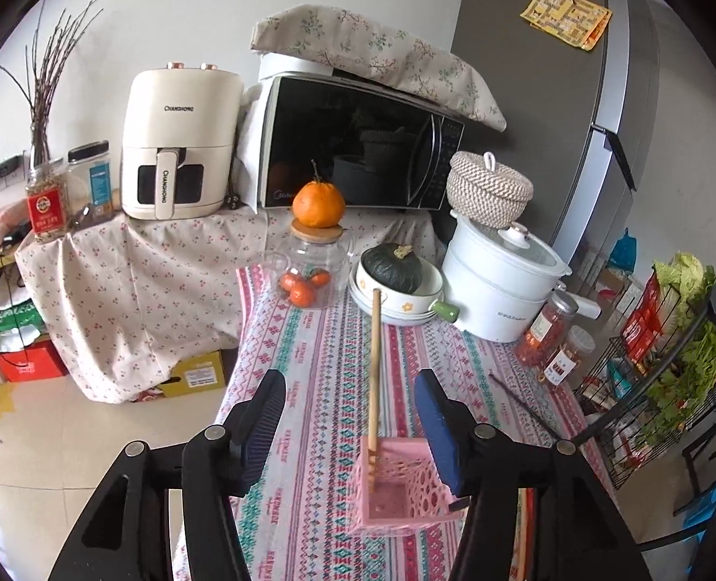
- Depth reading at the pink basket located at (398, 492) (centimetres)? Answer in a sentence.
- The depth at the pink basket located at (398, 492) is 25.4 centimetres.
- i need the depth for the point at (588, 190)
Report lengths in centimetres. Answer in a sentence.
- The distance between the lens and the point at (588, 190) is 50.8 centimetres.
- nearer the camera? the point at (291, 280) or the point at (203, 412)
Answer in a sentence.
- In this photo, of the point at (291, 280) and the point at (203, 412), the one closer to the camera is the point at (291, 280).
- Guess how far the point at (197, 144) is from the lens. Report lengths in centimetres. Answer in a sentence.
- Seen from the camera, the point at (197, 144) lies at a depth of 40.9 centimetres.
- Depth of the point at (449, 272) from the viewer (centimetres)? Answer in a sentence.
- The z-distance from the camera to the point at (449, 272) is 52.2 centimetres.
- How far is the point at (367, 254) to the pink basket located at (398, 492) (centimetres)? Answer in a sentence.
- The straight-line distance between the point at (367, 254) and the pink basket located at (398, 492) is 36.4 centimetres.
